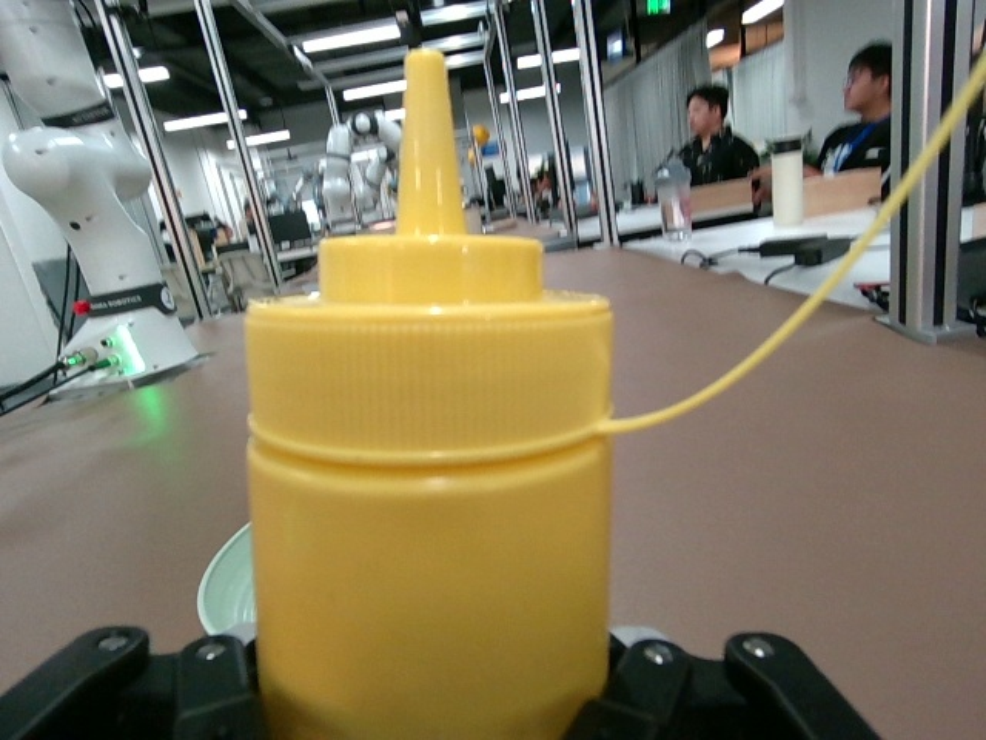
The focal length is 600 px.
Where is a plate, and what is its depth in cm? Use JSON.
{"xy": [227, 608], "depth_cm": 29.2}
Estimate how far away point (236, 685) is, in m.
0.096
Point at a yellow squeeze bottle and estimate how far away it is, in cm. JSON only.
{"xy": [429, 396], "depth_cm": 8.1}
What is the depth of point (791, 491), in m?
0.339
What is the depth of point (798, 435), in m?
0.401
